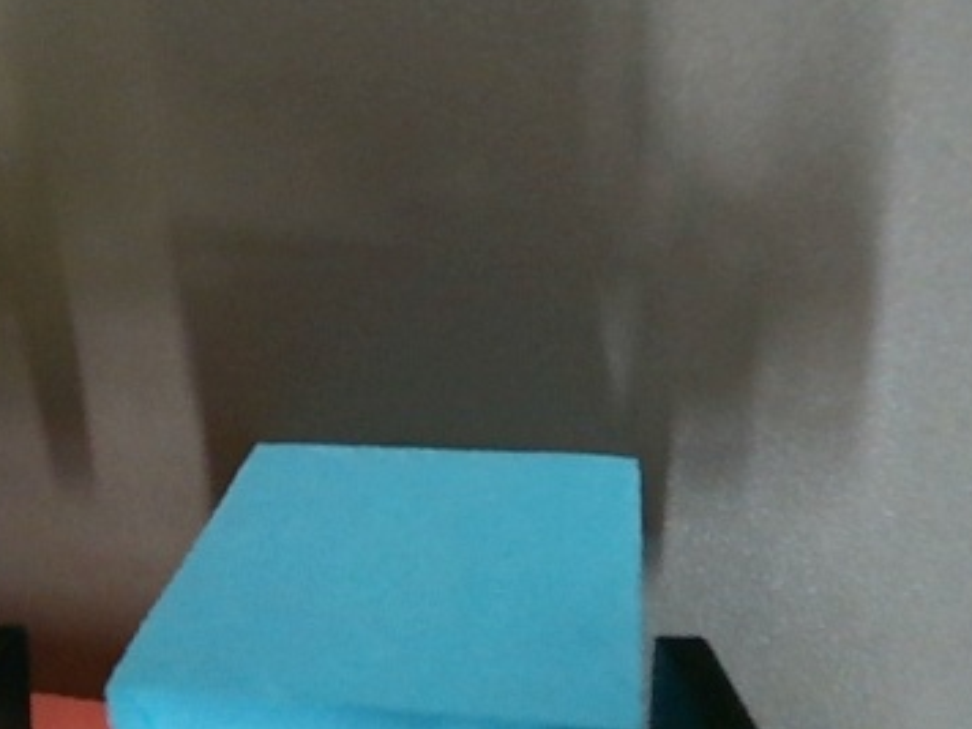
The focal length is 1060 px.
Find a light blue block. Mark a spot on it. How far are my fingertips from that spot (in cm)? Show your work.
Where the fingertips would meet: pixel (343, 690), depth ≈ 16.4 cm
Light blue block: pixel (375, 694), depth ≈ 11.4 cm
Ahead = object depth − fingertip depth = 11.4 − 16.4 = -5.0 cm
Right of the fingertips ≈ 0.7 cm
Down from the fingertips ≈ -1.9 cm
Total distance = √(ahead² + right² + down²) = √((-5.0)² + 0.7² + (-1.9)²) = 5.4 cm
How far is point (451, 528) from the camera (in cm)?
14.4
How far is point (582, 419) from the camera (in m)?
0.16
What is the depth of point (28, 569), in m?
0.19
